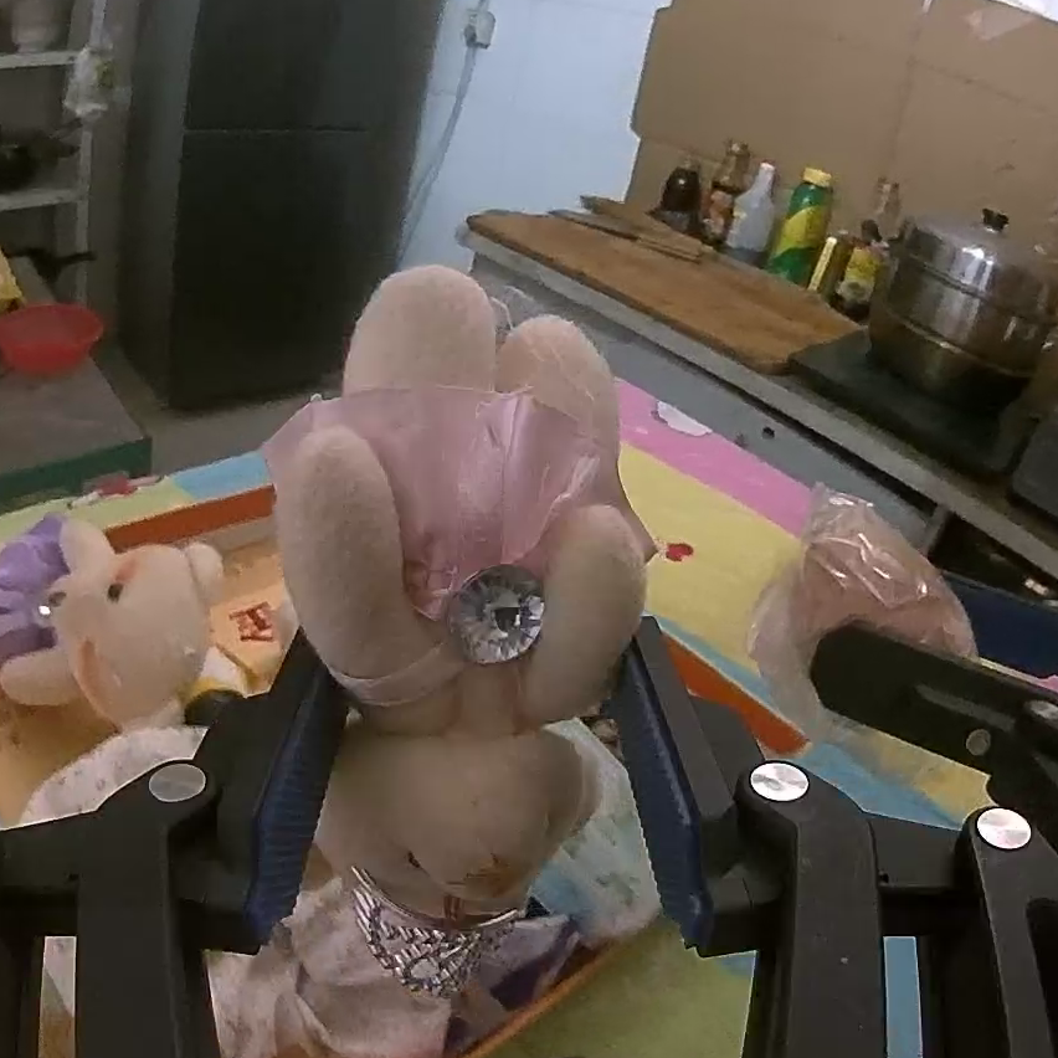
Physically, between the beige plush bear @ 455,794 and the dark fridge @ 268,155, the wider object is the dark fridge.
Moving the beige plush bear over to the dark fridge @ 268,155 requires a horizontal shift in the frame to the left.
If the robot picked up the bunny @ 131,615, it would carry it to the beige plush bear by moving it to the right in the frame.
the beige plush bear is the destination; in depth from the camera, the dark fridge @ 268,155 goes closer
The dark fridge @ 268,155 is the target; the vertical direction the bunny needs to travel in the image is up.
